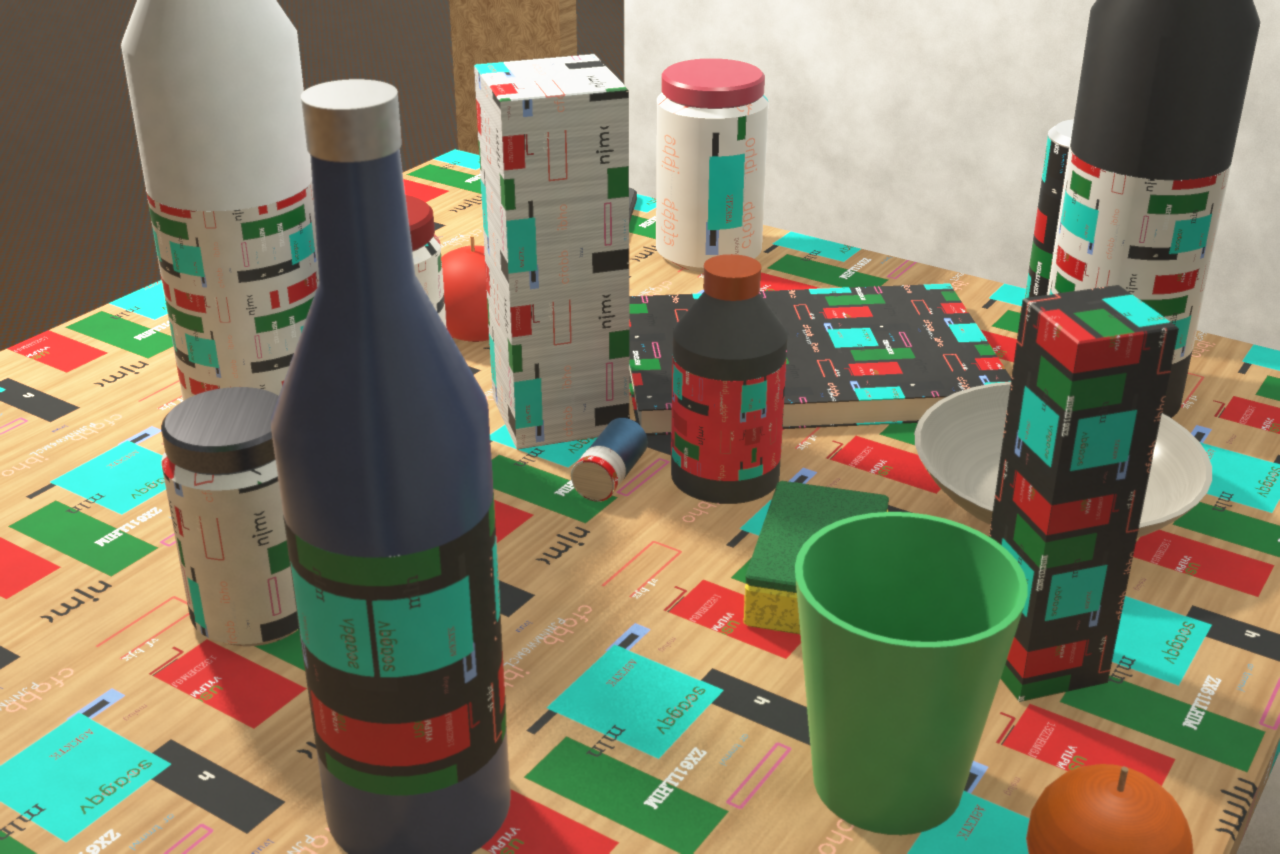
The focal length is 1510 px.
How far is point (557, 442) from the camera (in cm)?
87.6
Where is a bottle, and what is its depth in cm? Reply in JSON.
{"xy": [389, 514], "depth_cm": 50.9}
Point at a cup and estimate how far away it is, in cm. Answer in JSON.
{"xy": [896, 692], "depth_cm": 56.0}
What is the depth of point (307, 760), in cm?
64.7
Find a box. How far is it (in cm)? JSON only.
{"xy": [1077, 476], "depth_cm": 62.2}
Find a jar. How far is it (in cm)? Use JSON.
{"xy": [229, 516], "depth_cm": 67.0}
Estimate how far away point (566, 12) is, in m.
3.002
